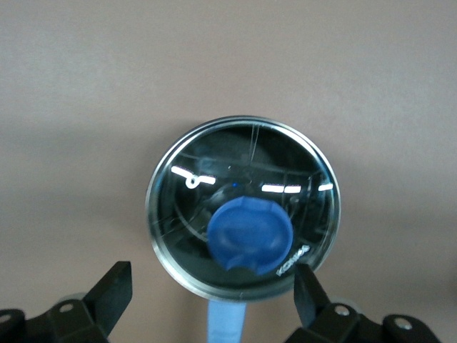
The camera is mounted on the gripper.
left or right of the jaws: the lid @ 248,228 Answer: Right
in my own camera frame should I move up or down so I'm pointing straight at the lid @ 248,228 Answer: Up
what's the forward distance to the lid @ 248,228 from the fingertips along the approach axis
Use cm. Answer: About 3.0 cm
